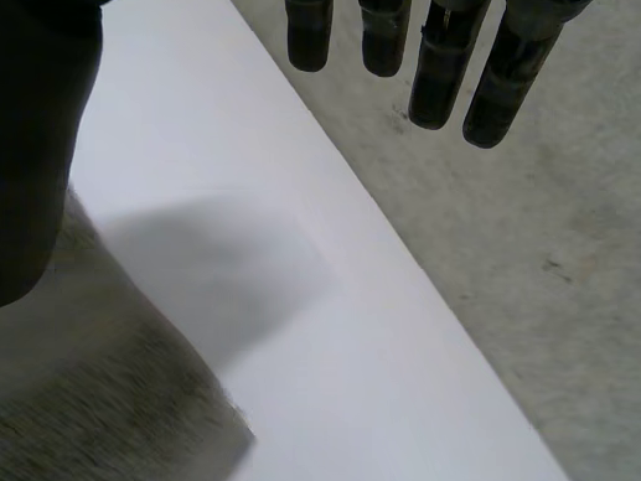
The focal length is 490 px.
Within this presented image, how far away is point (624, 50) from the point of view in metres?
0.416

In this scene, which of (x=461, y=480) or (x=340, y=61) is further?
(x=340, y=61)

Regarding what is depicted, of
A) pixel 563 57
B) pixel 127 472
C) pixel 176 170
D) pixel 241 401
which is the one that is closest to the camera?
pixel 127 472

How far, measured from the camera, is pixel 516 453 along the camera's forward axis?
17.59 inches

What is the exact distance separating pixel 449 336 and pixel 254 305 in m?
0.262

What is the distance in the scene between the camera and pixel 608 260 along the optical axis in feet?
1.486

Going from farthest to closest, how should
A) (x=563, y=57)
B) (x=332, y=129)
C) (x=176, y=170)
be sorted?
(x=332, y=129) → (x=563, y=57) → (x=176, y=170)

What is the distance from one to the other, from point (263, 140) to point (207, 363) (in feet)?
0.764

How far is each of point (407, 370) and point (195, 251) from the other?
0.645 feet

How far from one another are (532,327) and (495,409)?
0.089 meters

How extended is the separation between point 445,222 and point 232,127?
0.242 m

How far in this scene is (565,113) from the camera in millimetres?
442

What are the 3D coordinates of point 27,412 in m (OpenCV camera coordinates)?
(-0.097, 0.057, 0.155)

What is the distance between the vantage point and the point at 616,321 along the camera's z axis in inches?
18.12

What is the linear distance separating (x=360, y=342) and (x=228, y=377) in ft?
0.439

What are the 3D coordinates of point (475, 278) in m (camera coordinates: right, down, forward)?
(0.156, 0.038, 0.505)

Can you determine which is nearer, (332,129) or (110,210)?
(110,210)

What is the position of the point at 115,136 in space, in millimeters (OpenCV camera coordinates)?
(-116, -59, 271)

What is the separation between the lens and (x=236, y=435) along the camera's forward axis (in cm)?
21.6

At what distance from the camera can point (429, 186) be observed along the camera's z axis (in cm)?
50.5

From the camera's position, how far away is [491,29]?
0.452 meters

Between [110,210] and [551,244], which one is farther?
[551,244]

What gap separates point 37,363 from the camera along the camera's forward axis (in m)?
0.164
